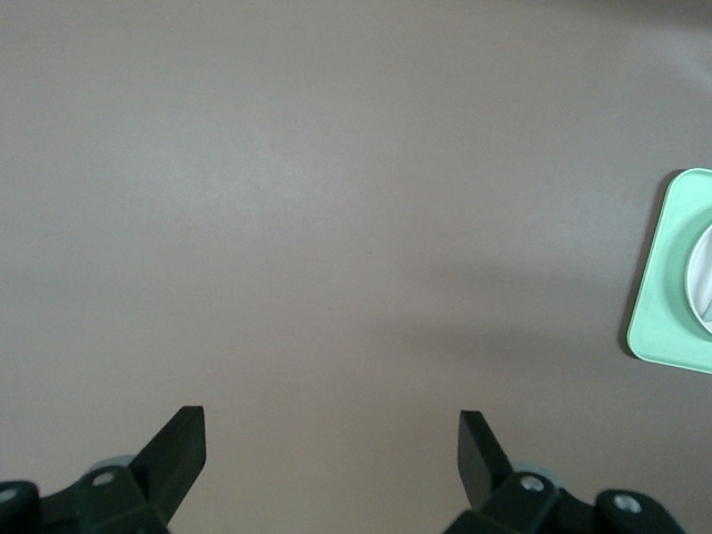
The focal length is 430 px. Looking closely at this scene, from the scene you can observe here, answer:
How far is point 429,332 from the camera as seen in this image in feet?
1.987

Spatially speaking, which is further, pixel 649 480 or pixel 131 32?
pixel 649 480

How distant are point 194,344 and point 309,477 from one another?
259 millimetres

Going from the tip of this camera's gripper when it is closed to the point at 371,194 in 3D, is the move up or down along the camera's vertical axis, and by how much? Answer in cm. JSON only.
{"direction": "up", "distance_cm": 16.8}

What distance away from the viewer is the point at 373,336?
1.997 feet

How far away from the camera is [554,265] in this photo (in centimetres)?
59.1

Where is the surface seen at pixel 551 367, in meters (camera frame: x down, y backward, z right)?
(0.135, -0.606, 0.271)

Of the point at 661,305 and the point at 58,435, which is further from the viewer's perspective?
the point at 58,435

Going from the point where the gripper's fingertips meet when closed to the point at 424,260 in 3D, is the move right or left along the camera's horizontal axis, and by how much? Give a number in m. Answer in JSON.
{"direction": "right", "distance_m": 0.100}

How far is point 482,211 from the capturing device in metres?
0.587

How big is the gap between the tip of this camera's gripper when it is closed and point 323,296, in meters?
0.444

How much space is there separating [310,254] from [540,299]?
324mm

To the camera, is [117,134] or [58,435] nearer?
[117,134]

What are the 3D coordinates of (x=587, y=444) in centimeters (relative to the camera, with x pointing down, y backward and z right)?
(24.9, -61.5, 32.9)

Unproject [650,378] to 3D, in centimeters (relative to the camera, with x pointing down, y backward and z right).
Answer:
(15.1, -60.3, 41.1)

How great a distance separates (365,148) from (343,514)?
532 millimetres

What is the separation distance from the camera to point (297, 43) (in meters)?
0.571

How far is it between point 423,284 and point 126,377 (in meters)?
0.452

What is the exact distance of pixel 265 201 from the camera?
594mm

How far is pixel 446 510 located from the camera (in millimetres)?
632

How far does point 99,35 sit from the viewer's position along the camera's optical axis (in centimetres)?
57.7

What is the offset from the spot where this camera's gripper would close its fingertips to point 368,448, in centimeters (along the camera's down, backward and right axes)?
(19.6, -46.2, 2.4)

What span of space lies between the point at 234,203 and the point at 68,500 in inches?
20.66

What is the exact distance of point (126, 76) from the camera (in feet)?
1.908

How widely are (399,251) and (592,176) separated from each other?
278 mm
